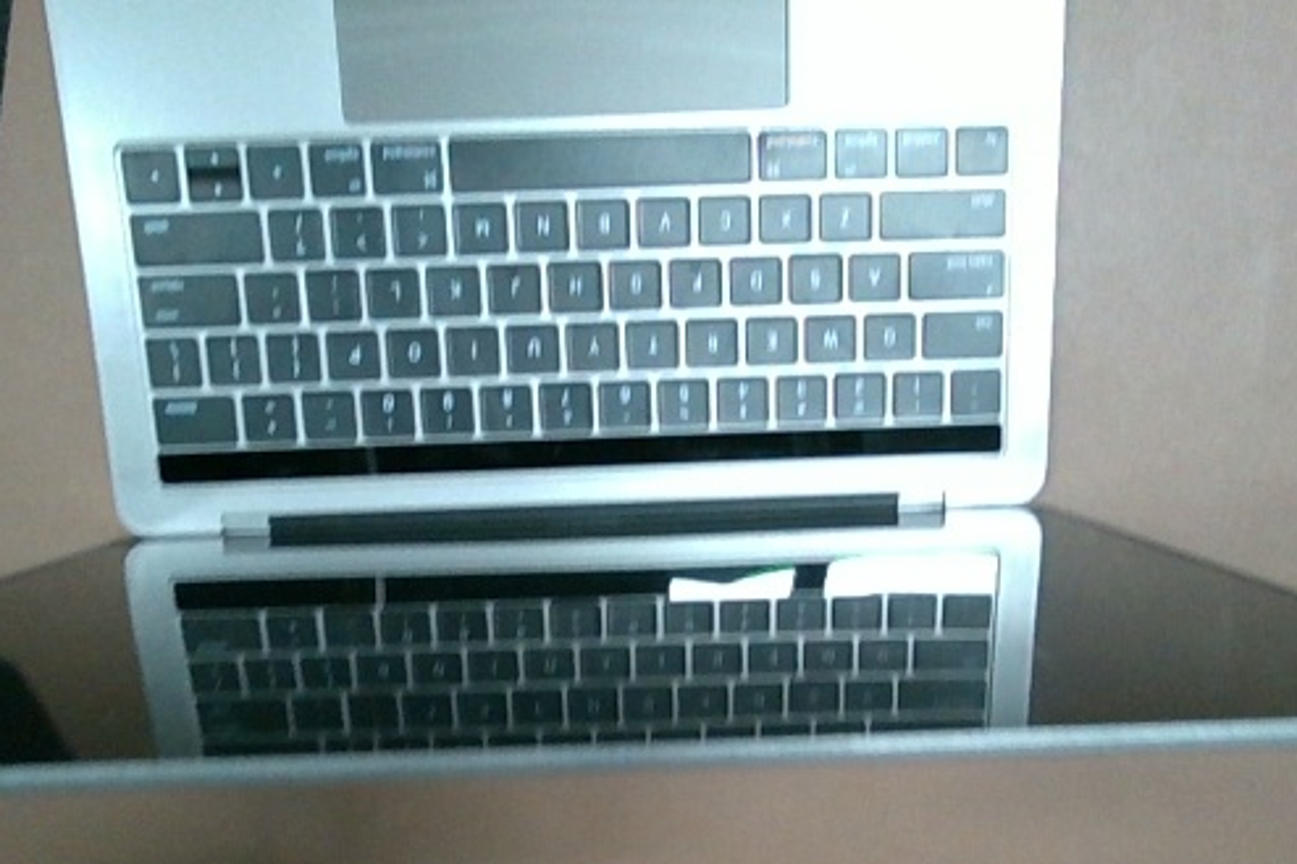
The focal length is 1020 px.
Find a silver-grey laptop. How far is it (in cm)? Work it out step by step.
Pixel: (523, 227)
Endpoints: (82, 240), (1054, 240)
Size in pixels = 1054 - 82 = 972 px
Actual size ≈ 30.1 cm
Distance from the camera = focal length * actual size / size in pixels = 1020 * 30.1 / 972 = 31.6 cm
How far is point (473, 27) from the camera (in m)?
0.300
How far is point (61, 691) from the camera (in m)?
0.216
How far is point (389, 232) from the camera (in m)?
0.311
